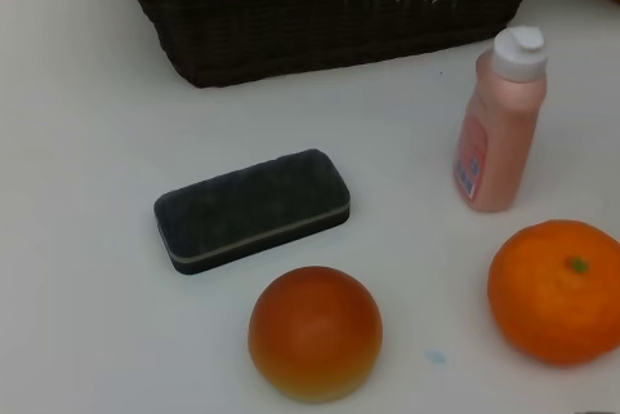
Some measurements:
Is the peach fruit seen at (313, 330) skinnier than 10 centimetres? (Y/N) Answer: Y.
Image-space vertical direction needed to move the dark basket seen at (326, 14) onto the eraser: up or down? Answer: Down.
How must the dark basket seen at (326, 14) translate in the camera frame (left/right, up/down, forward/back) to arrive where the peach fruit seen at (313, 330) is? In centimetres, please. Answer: Left: 0.9 centimetres, down: 17.7 centimetres, back: 13.4 centimetres.
